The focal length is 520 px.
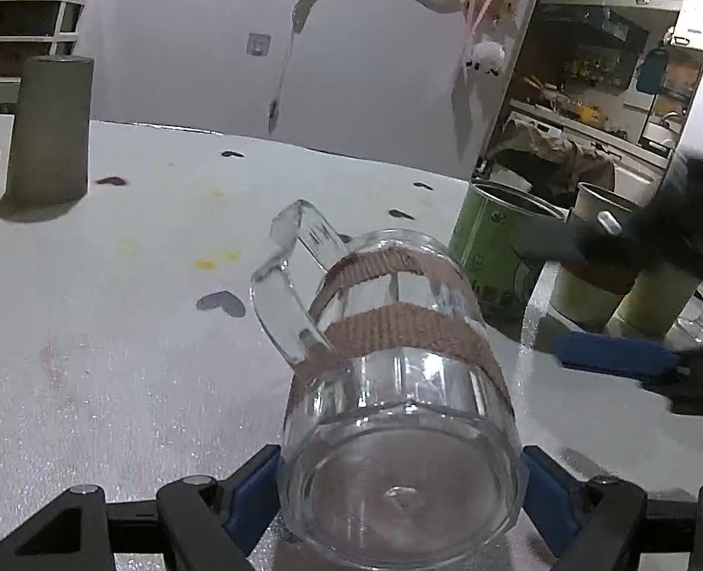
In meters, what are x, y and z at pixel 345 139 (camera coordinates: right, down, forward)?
(-0.020, -0.373, 1.297)

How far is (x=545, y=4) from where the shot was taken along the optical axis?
2980 mm

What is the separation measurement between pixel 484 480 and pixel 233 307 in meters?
0.201

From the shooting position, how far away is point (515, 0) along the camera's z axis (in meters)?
1.176

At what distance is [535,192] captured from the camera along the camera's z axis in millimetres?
1397

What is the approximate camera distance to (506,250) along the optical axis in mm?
331

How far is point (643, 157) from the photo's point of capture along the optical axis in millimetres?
2037

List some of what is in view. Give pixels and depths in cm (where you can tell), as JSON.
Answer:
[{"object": "green can", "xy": [492, 251], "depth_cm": 33.6}, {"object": "grey tumbler", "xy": [50, 130], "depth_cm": 33.7}, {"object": "clear glass mug", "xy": [397, 404]}, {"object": "plain paper cup", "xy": [658, 300], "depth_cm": 39.6}, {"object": "sleeved paper cup", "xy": [588, 300], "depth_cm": 37.4}, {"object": "white table", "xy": [55, 356], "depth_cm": 20.8}]

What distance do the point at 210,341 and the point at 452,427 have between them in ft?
0.554

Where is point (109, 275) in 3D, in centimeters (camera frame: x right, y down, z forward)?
(-14.1, -0.8, 28.3)

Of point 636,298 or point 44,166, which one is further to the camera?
point 636,298

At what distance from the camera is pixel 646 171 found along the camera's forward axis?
6.577 ft

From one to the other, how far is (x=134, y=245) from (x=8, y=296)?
101 millimetres

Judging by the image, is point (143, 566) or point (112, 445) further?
point (112, 445)

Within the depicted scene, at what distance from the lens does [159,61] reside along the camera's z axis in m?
1.125

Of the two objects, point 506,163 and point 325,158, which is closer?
point 325,158

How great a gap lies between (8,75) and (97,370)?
1.020 metres

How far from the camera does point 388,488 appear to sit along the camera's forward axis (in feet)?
0.366
